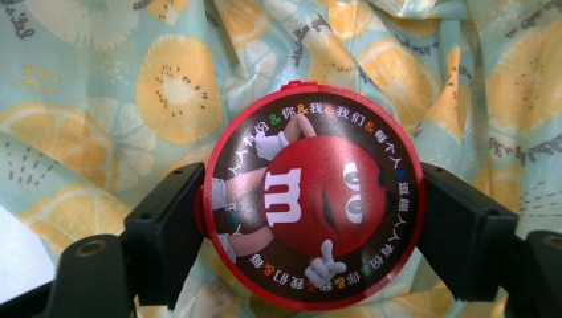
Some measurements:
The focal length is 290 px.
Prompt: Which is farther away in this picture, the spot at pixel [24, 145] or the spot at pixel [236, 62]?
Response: The spot at pixel [236, 62] is farther.

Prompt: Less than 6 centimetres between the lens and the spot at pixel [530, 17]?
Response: no

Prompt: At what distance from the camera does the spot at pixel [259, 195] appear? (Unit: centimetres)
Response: Maybe 7.9 centimetres.

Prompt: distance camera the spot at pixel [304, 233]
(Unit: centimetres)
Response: I'd estimate 7.9 centimetres.

